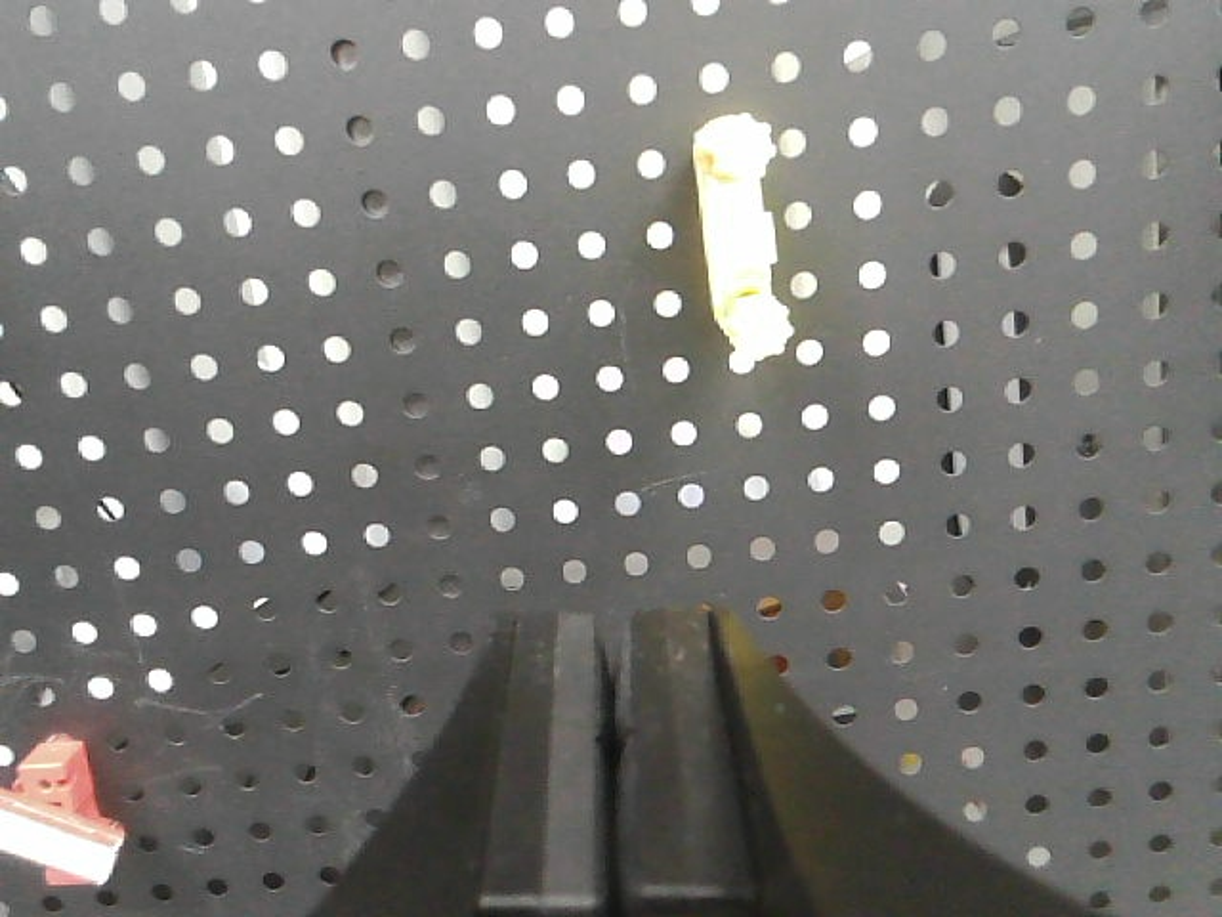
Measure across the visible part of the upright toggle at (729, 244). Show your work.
Actual span ≈ 1.5 cm
Edges: (704, 247), (774, 240)
Span in pixels = √((774 − 704)² + (247 − 240)²) = 70 px
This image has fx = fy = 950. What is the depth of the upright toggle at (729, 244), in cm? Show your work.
Depth = focal length × actual span / span in pixels = 950 × 1.5 / 70 = 20.4 cm
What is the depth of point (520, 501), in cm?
23.4
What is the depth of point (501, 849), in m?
0.072
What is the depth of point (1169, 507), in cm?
23.3
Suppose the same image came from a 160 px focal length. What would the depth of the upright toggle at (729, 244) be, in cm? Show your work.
Depth = focal length × actual span / span in pixels = 160 × 1.5 / 70 = 3.4 cm
